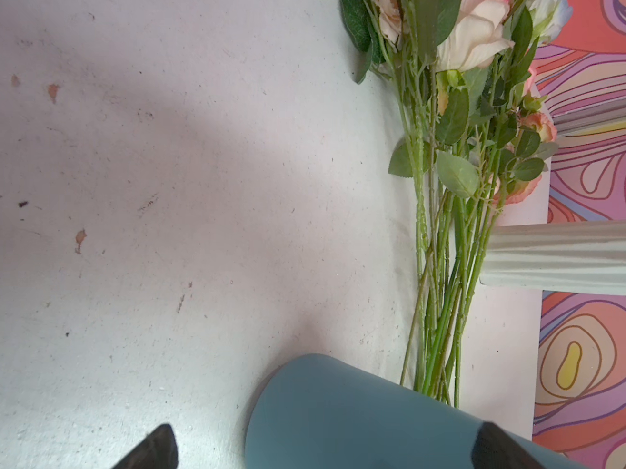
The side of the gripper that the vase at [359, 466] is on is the right.
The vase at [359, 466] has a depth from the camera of six inches.
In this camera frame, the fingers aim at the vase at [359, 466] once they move down.
